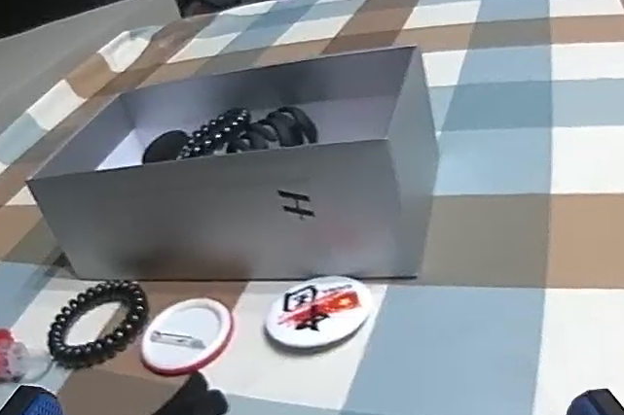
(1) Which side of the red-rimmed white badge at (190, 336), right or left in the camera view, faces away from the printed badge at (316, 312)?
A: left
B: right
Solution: A
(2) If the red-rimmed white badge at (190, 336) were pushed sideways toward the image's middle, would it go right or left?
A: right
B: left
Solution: A
